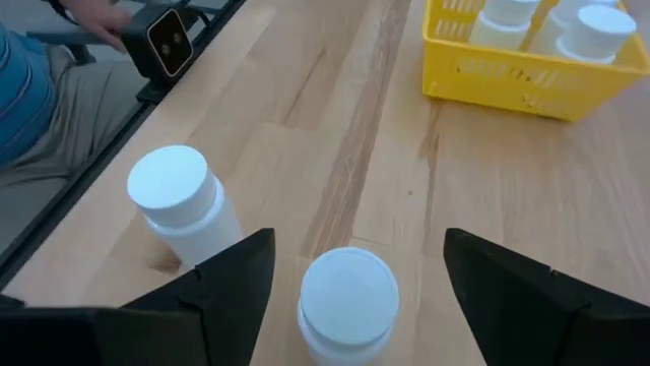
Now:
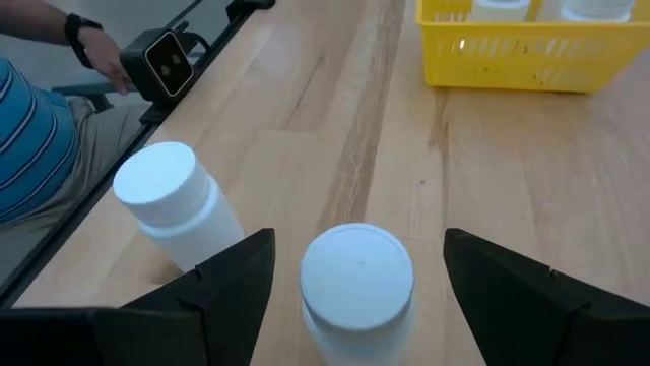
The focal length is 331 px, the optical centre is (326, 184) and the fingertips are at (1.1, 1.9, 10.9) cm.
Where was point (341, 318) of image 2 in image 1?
[336, 334]
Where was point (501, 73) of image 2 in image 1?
[494, 93]
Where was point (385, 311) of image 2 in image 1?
[372, 329]
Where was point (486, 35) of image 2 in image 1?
[485, 57]
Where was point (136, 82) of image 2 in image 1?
[134, 58]
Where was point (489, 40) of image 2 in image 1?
[486, 62]
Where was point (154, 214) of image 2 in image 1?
[166, 216]
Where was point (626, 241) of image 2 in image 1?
[577, 263]
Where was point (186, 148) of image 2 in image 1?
[197, 154]
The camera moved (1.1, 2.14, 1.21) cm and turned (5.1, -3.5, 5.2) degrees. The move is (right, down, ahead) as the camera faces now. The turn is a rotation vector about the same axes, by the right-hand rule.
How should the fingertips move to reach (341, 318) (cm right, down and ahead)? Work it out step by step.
Same point in image 1: (336, 334)
Lens distortion: small
With the camera's turn undone = (336, 334) rotated by (-5.1, 3.5, -5.2) degrees = (373, 369)
Disparity in y = 369 - 318 = 51 px
Pixels from centre = 369 - 184 = 185 px
Depth = (focal length × move down - pixels from centre × move ahead) / disparity = (331 × 2.14 - 185 × 1.21) / 51 = (708.34 - 223.85) / 51 = 484.49 / 51 = 9.5 cm
Right of the camera = (x - centre x) × depth / focal length = (341 - 326) × 9.5 / 331 = 0.4 cm
Down from the camera = (y - centre y) × depth / focal length = (318 - 184) × 9.5 / 331 = 3.8 cm
Offset = (right, down, depth) - fingertips = (0.4, 3.8, 9.5) - (1.1, 1.9, 10.9) = (-0.7, 1.9, -1.4) cm
Between the fingers? maybe
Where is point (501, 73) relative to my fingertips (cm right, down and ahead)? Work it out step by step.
Same point in image 1: (494, 93)
Lens distortion: small
With the camera's turn undone = (494, 93) rotated by (-5.1, 3.5, -5.2) degrees = (508, 106)
Disparity in y = 106 - 73 = 33 px
Pixels from centre = 106 - 184 = -78 px
Depth = (focal length × move down - pixels from centre × move ahead) / disparity = (331 × 2.14 - (-78) × 1.21) / 33 = (708.34 - (-94.38)) / 33 = 802.72 / 33 = 24.3 cm
Right of the camera ≈ 13.0 cm
Down from the camera ≈ -8.2 cm
Offset = (right, down, depth) - fingertips = (13.0, -8.2, 24.3) - (1.1, 1.9, 10.9) = (11.9, -10.1, 13.4) cm
Between the fingers? no
